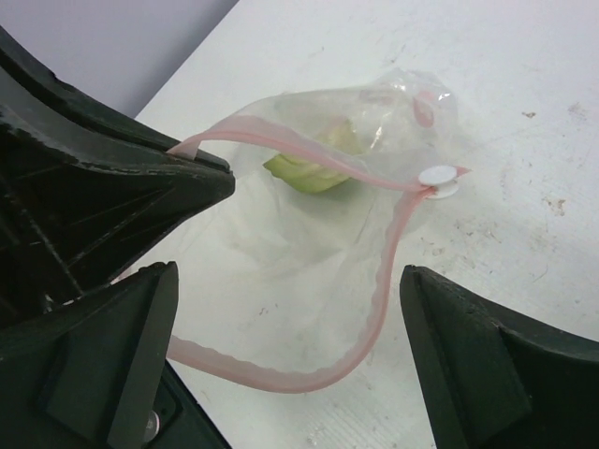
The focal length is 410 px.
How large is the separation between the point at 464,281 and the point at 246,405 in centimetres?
22.9

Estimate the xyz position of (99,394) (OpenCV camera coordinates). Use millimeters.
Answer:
(-45, 38, 90)

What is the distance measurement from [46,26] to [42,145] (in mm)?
500

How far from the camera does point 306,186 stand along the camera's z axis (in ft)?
1.339

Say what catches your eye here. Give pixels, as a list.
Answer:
- apple (314, 170)
- white slider (439, 177)

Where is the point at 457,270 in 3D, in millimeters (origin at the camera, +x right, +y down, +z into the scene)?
(138, 41, 357)

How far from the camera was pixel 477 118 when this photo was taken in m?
0.402

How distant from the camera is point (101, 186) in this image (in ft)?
0.441

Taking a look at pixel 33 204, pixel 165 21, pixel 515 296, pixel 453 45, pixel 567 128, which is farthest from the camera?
pixel 165 21

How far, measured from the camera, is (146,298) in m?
0.117

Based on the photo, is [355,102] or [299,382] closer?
[299,382]

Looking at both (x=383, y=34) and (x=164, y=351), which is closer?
(x=164, y=351)

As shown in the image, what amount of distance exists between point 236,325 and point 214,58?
1.270 feet

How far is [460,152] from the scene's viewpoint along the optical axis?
0.395m

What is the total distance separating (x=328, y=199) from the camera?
1.405 ft

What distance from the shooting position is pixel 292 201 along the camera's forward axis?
44.4cm

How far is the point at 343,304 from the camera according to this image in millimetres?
383
